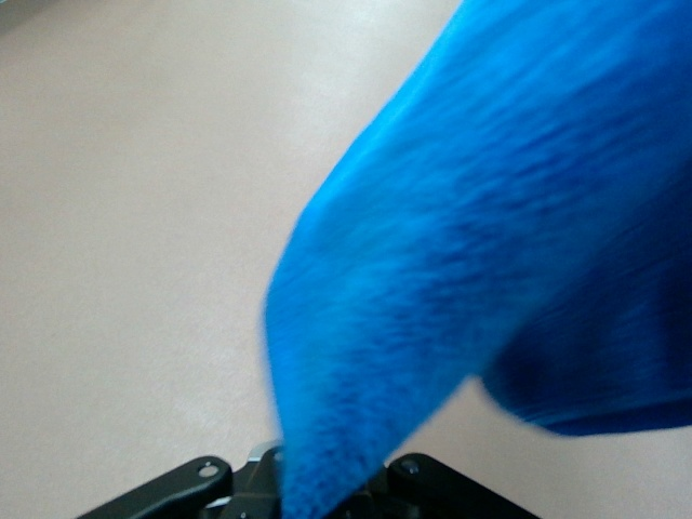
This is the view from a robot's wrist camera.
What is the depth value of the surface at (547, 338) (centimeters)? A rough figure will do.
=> The camera is 13 cm from the surface at (547, 338).
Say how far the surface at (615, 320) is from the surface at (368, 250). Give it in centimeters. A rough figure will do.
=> roughly 9 cm
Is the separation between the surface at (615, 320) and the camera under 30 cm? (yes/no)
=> yes
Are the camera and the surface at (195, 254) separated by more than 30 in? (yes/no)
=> no
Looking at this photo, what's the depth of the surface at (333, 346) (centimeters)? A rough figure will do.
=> Approximately 9 cm.
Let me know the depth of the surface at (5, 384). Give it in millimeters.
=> Roughly 255 mm.
